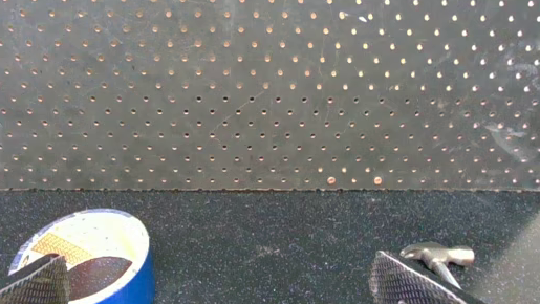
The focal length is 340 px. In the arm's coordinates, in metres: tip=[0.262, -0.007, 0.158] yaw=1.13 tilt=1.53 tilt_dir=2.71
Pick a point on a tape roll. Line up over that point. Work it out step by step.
Tape roll: pixel (92, 268)
Where the gripper would land: below the image
Gap right in the image ≈ -0.107 m
Gap up in the image ≈ 0.123 m
Image right, in the arm's axes = (cos(yaw), sin(yaw)) = (cos(1.13), sin(1.13)) = (0.427, 0.904)
Image up, in the arm's axes = (-sin(yaw), cos(yaw)) = (-0.904, 0.427)
Move = gap right × image right + gap up × image up = -0.107 × (0.427, 0.904) + 0.123 × (-0.904, 0.427) = (-0.157, -0.044) m
New position = tip + move = (0.262, -0.007) + (-0.157, -0.044) = (0.105, -0.051) m
Distance to move = √((-0.157)² + (-0.044)²) = 0.163 m
Already lined up (within 0.02 m)? 0.163 ≥ 0.02, so no
